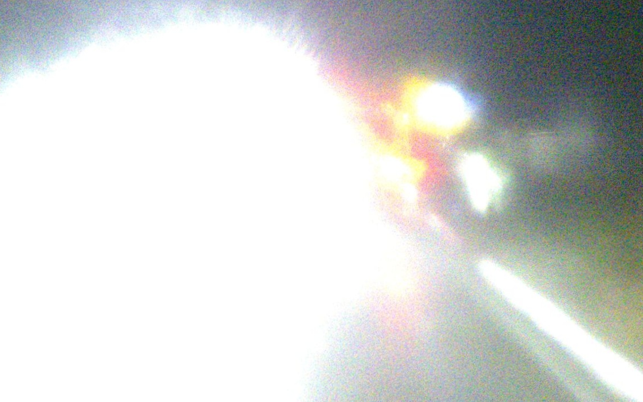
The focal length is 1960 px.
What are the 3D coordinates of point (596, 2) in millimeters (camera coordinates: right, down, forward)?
(4214, -3018, 29952)

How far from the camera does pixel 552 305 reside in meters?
16.2

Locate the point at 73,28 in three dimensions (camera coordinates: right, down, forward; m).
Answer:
(-9.80, -6.77, 77.47)

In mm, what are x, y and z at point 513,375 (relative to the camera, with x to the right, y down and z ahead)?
(1119, 1006, 11416)

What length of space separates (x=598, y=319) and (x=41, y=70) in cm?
6588

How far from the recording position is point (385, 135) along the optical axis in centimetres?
2642

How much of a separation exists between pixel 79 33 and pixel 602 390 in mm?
67877

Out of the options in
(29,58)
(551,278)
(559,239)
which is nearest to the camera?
(551,278)

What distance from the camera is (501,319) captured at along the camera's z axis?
1451 cm

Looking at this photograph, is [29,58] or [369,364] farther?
[29,58]

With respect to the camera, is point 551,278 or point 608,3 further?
point 608,3

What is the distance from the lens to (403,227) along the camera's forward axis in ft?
87.0

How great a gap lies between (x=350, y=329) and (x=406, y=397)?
363 cm

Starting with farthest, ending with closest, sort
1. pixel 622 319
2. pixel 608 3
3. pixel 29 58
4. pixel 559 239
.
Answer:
pixel 29 58
pixel 608 3
pixel 559 239
pixel 622 319

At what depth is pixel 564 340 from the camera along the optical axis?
1303cm

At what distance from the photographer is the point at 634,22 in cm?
2972

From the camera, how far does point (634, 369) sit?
11.8 meters

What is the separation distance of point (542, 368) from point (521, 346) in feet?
3.73

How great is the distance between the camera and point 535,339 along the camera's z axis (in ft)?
43.7

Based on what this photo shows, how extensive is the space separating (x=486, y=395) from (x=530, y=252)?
29.0 feet

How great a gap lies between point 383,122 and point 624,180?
15.0m

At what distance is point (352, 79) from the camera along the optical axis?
2644cm
